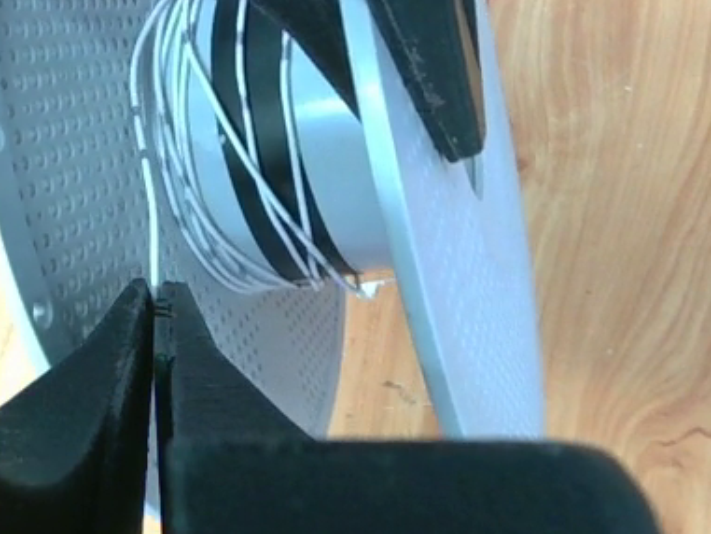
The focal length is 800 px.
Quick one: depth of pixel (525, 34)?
Pixel (525, 34) has a depth from the camera of 36.9 cm.
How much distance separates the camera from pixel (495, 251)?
The range from the camera to pixel (495, 251) is 18.0 cm.
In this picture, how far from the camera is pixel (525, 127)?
The depth of pixel (525, 127) is 36.8 cm.
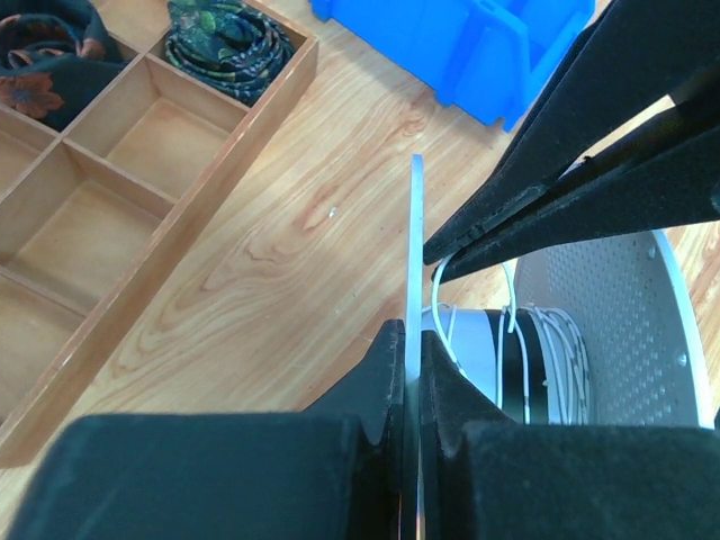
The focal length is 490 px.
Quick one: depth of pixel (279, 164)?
Pixel (279, 164) has a depth from the camera of 39.7 cm.
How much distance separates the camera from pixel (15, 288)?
The range from the camera to pixel (15, 288) is 33.7 cm.
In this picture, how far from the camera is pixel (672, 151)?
The depth of pixel (672, 151) is 7.2 cm.
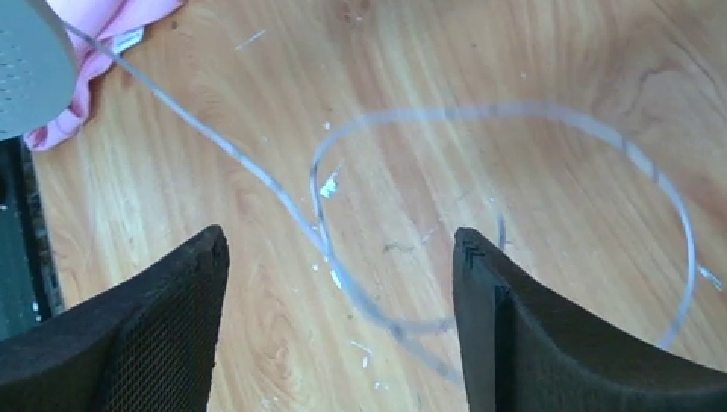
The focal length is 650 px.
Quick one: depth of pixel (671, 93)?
Pixel (671, 93) has a depth from the camera of 21.8 cm.
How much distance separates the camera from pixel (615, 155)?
The range from the camera to pixel (615, 155) is 22.9 cm.
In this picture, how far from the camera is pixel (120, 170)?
The depth of pixel (120, 170) is 39.6 cm.
